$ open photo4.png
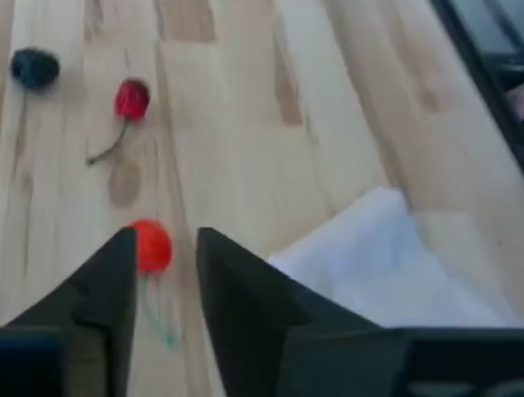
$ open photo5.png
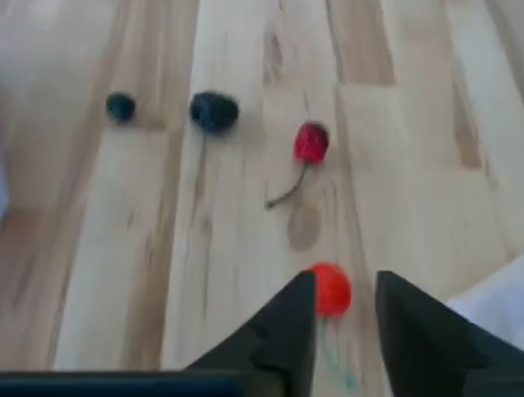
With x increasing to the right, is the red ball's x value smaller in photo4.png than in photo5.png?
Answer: Yes.
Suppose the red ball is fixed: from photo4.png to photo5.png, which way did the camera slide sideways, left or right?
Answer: Left.
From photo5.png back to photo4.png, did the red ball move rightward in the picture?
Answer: No.
